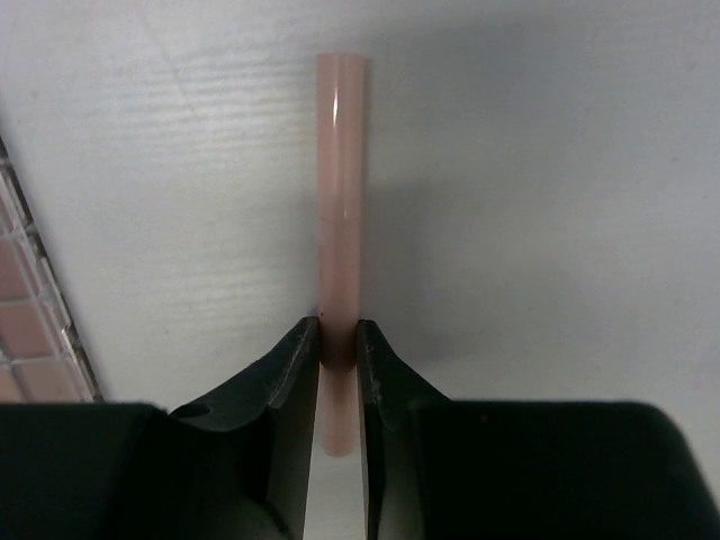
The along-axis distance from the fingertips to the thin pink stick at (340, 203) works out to 16 mm.
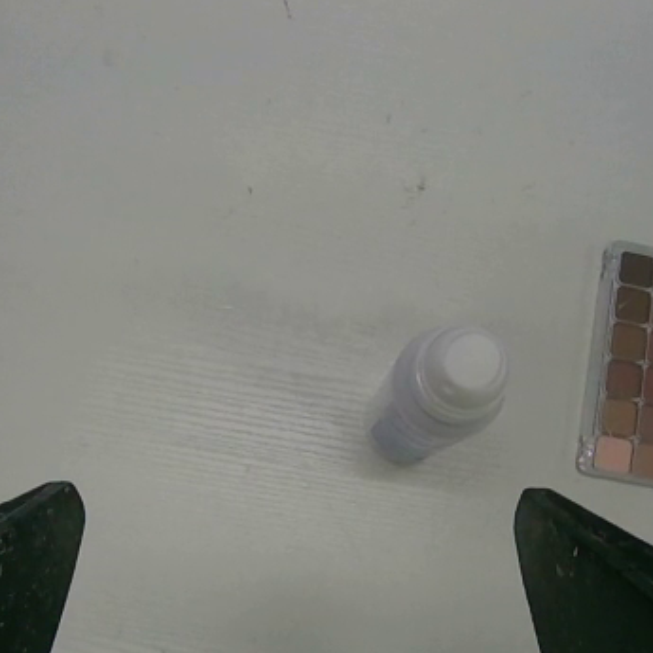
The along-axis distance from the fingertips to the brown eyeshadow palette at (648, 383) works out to 186 mm.
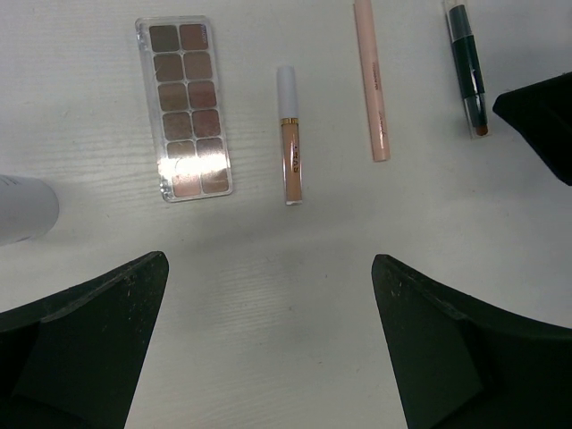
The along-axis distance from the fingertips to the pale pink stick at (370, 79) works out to 186 mm.
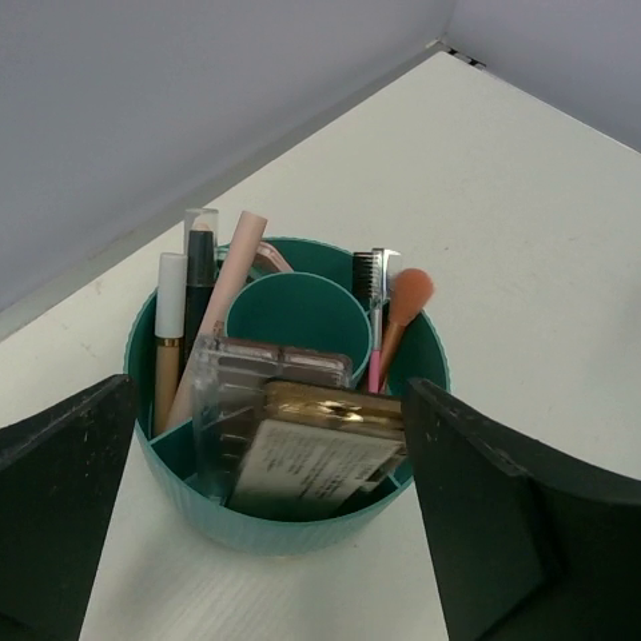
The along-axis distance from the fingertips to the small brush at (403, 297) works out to 93 mm.
